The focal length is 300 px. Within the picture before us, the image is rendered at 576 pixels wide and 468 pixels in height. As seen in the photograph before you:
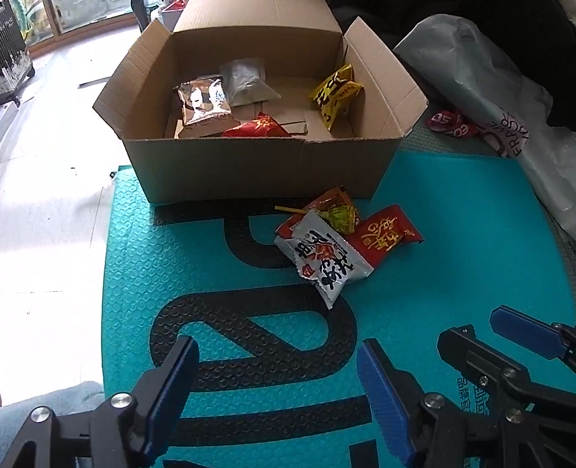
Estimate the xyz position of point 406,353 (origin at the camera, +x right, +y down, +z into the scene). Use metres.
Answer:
(0.104, 0.100, 0.227)

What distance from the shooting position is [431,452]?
51 mm

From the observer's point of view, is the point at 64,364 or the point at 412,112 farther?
the point at 64,364

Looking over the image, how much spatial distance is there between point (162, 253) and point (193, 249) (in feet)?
0.096

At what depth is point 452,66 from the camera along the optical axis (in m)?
0.327

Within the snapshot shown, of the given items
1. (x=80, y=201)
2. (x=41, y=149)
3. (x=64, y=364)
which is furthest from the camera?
(x=41, y=149)

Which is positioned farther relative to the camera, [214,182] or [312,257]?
[214,182]

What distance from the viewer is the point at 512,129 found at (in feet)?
1.154

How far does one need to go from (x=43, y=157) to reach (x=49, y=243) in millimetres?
416

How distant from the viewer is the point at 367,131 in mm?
306

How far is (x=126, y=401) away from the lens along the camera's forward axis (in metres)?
0.066

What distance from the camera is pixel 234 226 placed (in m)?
0.270

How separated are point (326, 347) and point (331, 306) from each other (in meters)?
0.036

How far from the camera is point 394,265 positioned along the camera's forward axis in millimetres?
268

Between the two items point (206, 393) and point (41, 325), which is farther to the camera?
point (41, 325)

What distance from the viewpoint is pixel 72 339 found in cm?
55.2

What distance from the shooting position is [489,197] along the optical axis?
0.331 m

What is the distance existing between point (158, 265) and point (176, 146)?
0.106 meters

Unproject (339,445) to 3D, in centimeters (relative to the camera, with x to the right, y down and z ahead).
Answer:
(4.2, 16.2, 18.5)

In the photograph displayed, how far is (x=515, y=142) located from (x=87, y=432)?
0.572m

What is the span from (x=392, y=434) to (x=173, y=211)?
261 mm

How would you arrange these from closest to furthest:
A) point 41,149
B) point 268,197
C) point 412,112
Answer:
point 412,112 → point 268,197 → point 41,149

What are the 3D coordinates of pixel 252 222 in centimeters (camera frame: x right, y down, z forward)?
(-3.3, -1.1, 27.4)
